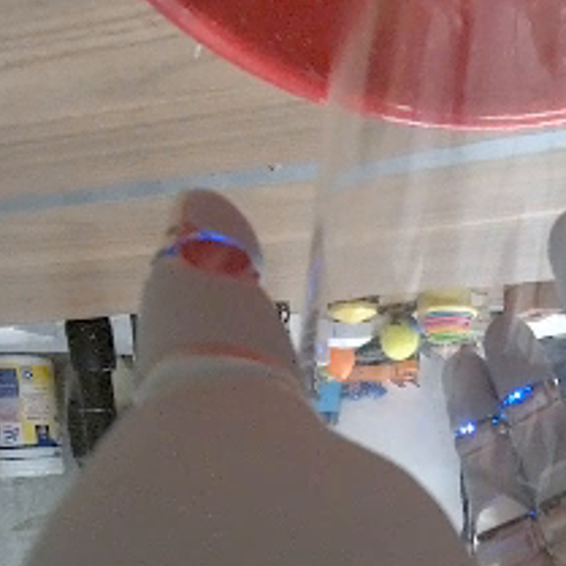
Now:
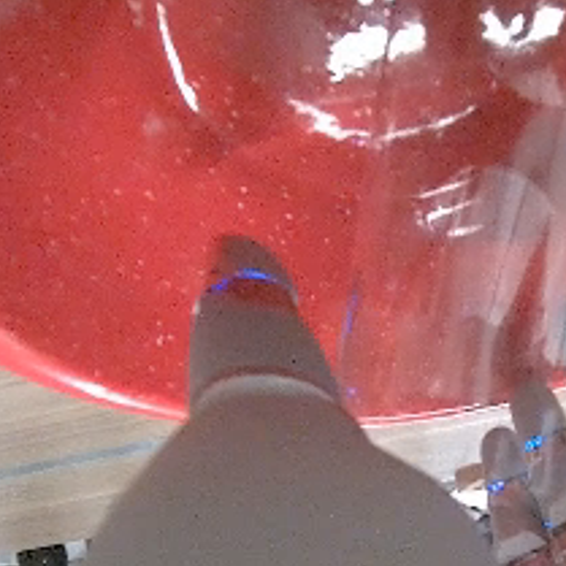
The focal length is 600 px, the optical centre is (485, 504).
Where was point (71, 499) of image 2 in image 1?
[115, 254]
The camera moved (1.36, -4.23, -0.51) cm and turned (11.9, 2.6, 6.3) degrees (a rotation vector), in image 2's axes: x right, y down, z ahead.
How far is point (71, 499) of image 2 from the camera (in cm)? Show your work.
Same point in image 1: (115, 254)
Lens distortion: small, but non-square pixels can throw off triangulation
Estimated depth ≈ 45.8 cm
